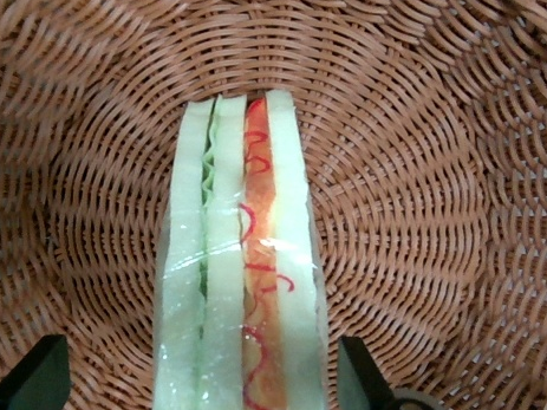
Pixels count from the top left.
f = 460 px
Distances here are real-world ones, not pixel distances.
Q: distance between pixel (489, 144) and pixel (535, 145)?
approximately 22 millimetres
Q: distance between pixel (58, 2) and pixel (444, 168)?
approximately 181 millimetres
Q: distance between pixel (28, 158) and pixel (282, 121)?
approximately 119 millimetres
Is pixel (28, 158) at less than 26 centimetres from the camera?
yep
